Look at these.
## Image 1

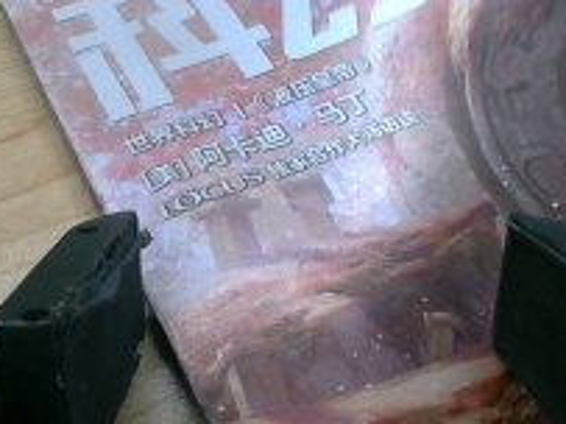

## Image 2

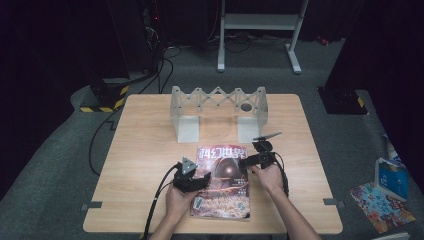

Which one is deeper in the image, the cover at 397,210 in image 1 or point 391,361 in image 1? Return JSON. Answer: {"estimate": "cover at 397,210 in image 1"}
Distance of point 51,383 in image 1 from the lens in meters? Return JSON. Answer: {"estimate_m": 0.064}
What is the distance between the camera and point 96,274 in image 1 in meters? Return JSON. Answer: {"estimate_m": 0.075}
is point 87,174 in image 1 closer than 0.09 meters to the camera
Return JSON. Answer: {"estimate": false}
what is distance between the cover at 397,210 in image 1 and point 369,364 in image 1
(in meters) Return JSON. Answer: {"estimate_m": 0.038}
